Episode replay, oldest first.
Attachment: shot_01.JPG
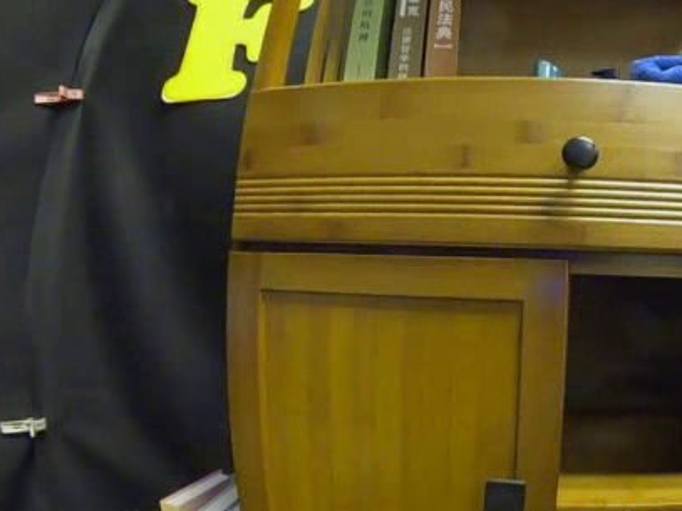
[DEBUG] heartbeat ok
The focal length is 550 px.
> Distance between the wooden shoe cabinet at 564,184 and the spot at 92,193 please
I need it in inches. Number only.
36.4
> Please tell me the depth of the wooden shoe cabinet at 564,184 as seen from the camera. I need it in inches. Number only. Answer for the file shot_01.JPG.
14.1
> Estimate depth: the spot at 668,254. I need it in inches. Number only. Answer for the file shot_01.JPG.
13.0
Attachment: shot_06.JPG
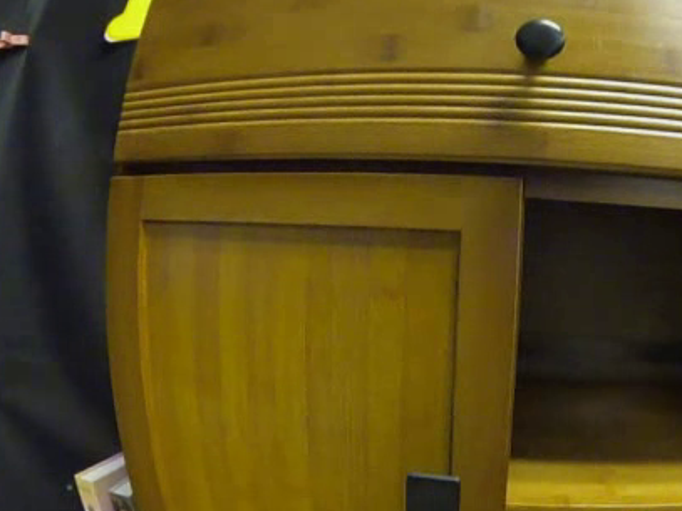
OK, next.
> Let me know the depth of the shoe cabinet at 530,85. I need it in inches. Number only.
10.5
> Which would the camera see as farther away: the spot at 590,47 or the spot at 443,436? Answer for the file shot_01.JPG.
spot at 590,47
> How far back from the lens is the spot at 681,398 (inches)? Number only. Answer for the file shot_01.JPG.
23.9
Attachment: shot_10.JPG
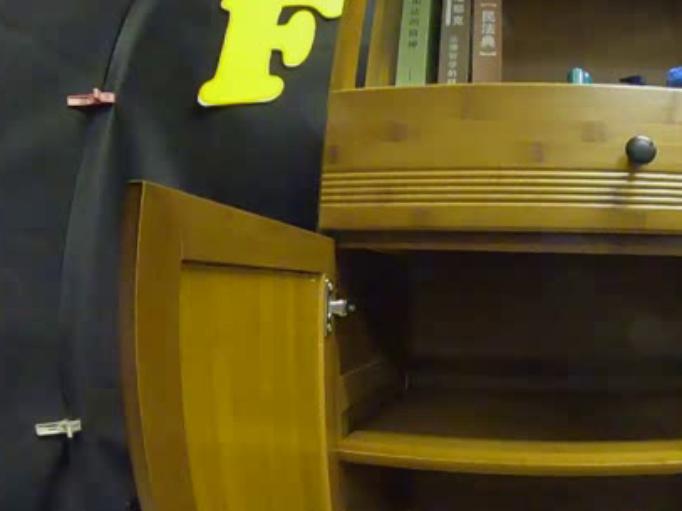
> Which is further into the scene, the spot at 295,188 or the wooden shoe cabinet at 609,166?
spot at 295,188
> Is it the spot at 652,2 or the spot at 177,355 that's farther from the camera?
spot at 652,2
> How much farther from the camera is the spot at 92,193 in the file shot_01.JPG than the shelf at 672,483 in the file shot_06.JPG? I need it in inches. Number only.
28.1
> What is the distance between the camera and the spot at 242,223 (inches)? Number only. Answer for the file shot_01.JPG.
17.7
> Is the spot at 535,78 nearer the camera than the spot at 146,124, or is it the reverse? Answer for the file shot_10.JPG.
spot at 535,78
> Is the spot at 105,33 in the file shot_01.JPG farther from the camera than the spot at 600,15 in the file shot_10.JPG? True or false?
true
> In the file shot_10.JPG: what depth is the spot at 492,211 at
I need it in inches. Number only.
17.0
